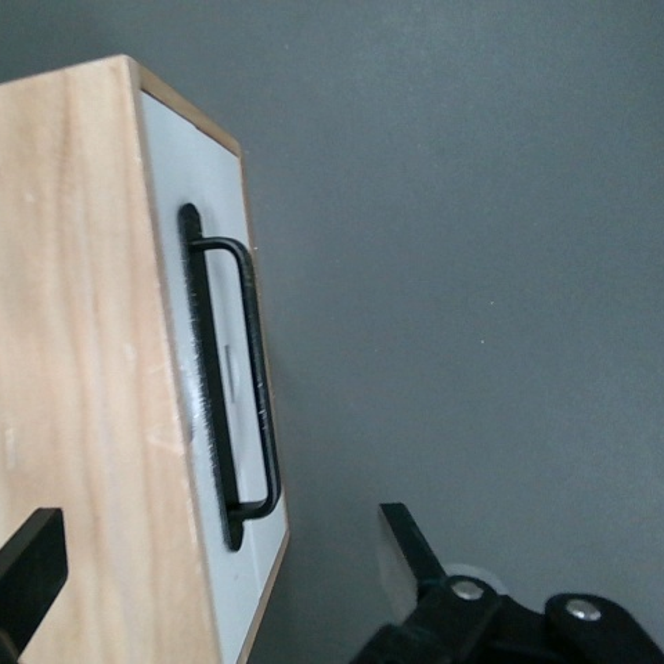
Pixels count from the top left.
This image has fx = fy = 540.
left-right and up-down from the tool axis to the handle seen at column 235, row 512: Left 0.2 centimeters and down 5.2 centimeters.
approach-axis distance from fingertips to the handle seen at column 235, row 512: 14.3 centimeters.
